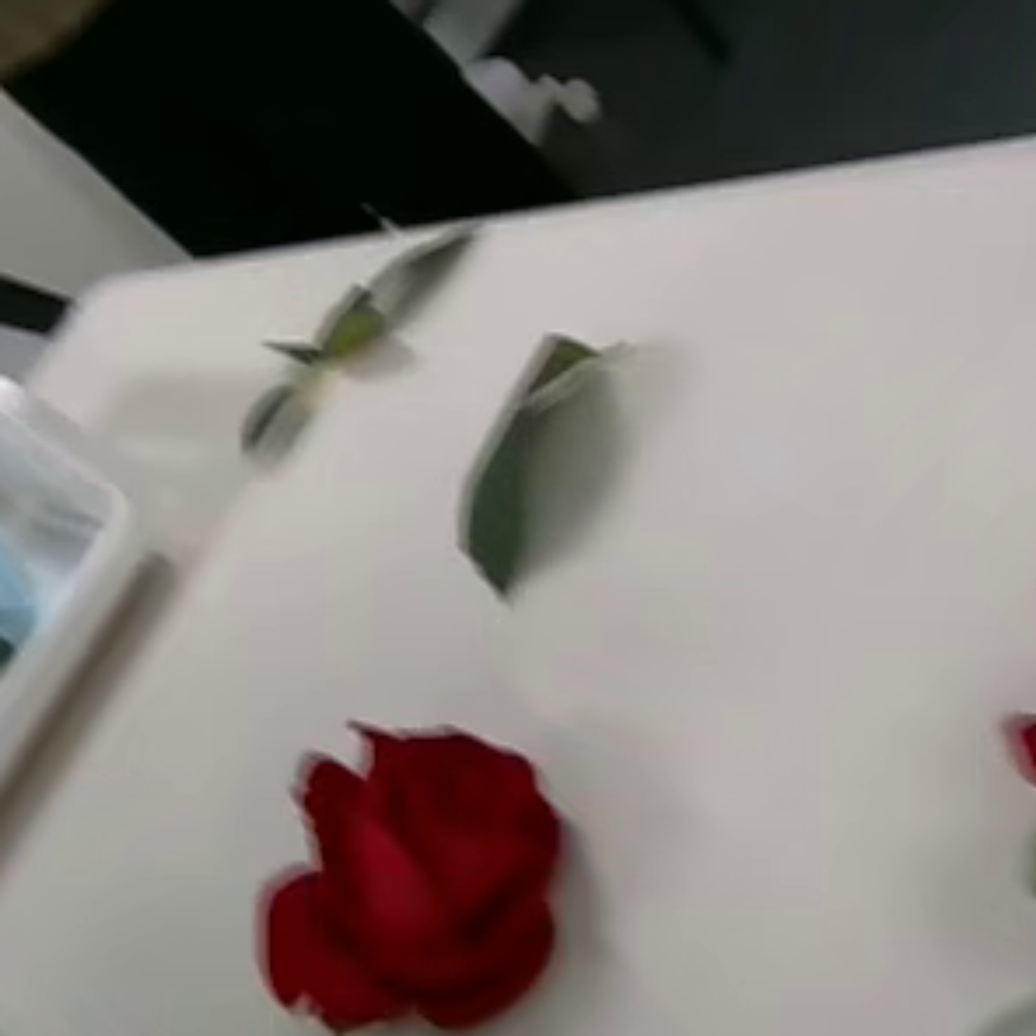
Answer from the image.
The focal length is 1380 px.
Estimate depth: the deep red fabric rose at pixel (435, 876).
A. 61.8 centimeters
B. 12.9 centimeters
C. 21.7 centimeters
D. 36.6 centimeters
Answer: D.
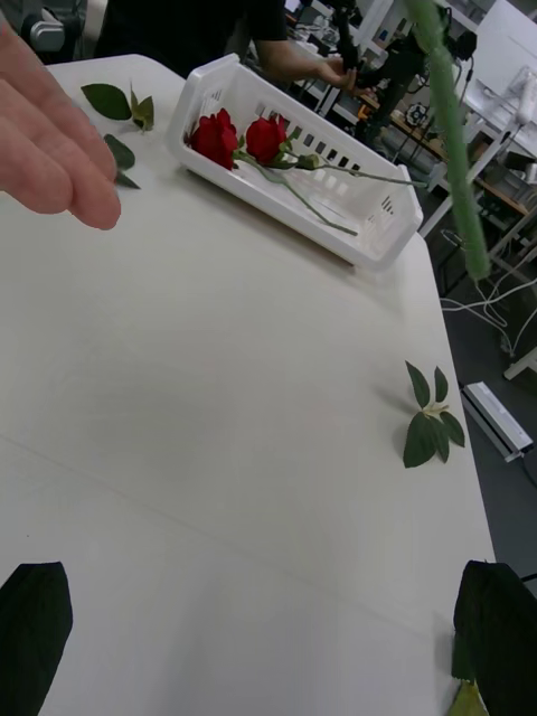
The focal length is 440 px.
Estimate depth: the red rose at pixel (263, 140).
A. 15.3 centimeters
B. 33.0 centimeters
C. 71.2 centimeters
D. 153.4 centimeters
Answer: C.
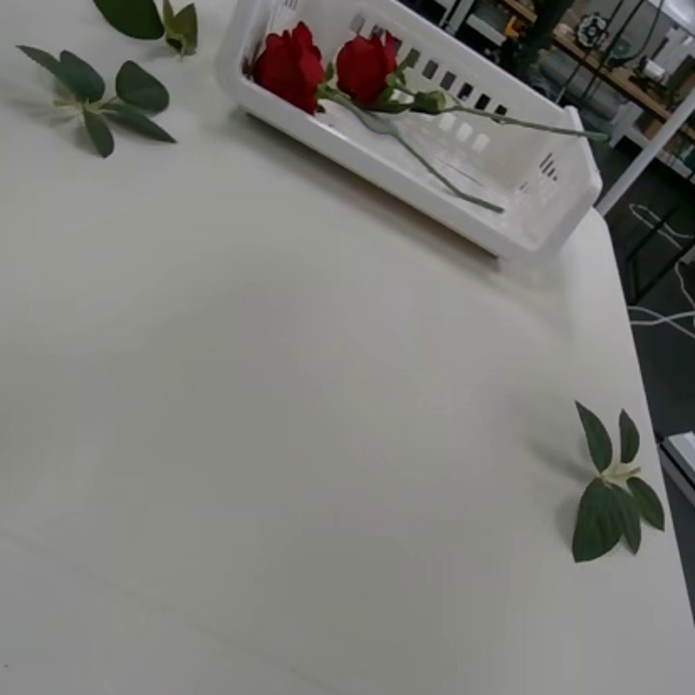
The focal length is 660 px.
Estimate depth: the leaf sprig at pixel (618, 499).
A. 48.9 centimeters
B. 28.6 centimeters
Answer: A.
